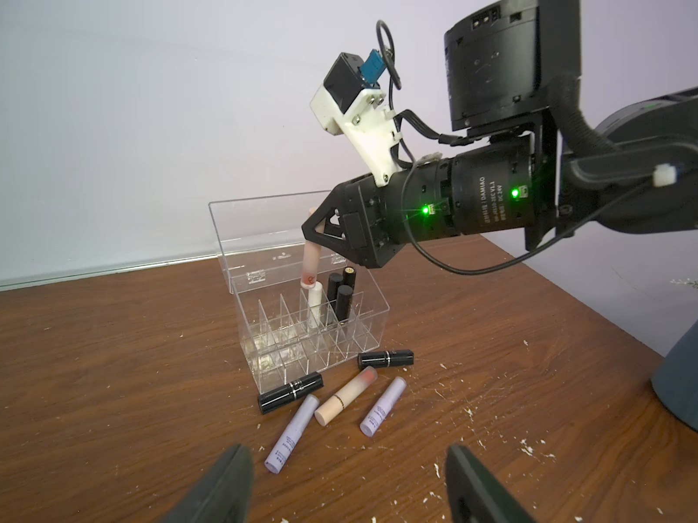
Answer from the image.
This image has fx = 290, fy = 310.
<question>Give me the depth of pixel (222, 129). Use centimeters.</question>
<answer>Approximately 48.1 cm.</answer>
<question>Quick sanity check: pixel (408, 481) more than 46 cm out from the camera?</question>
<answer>No.</answer>
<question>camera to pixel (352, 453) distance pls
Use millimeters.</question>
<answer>Approximately 300 mm.</answer>
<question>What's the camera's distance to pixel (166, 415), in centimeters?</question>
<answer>Approximately 30.8 cm.</answer>
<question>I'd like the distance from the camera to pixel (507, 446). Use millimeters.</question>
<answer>Approximately 331 mm.</answer>
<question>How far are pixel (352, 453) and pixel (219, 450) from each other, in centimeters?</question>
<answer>Approximately 13.7 cm.</answer>
